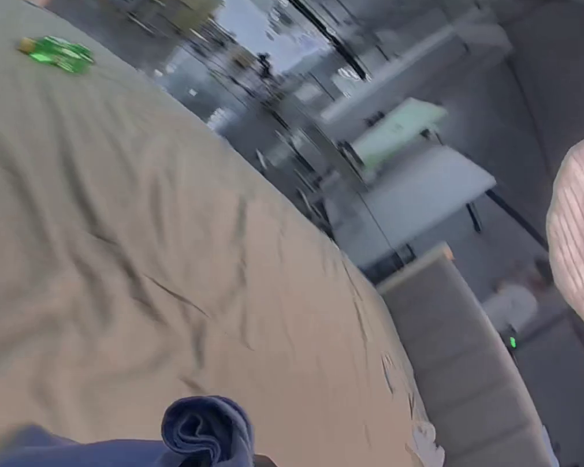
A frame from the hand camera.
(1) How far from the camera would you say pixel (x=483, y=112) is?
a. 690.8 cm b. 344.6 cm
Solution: a
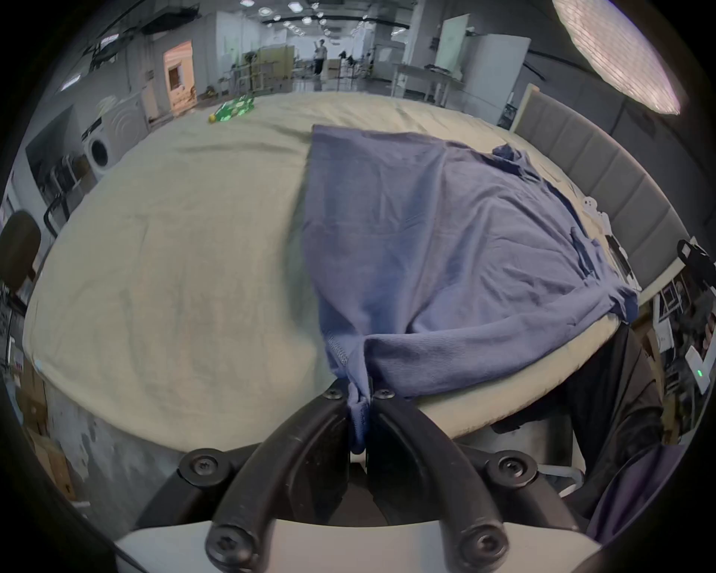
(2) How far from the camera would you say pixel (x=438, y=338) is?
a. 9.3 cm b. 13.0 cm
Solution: b
